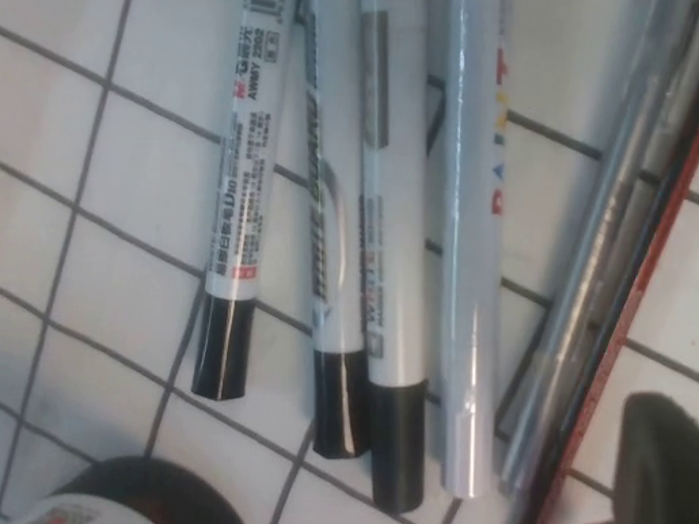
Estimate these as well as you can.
Query: The length of the cap at <227, 319> is what? Roughly is fine. Spell it out.
Result: three centimetres
